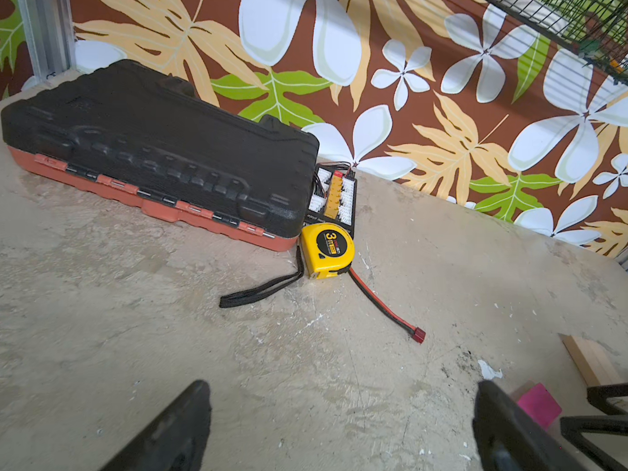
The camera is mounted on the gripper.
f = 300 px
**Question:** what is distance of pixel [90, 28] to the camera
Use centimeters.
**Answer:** 46.3 centimeters

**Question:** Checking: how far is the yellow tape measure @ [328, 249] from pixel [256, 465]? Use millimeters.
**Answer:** 183 millimeters

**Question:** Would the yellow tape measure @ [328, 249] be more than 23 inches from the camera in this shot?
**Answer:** no

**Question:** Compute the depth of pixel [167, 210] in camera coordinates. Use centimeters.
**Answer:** 30.6 centimeters

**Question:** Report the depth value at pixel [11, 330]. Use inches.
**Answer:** 8.7 inches

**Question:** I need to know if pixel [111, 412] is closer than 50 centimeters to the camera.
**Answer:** yes

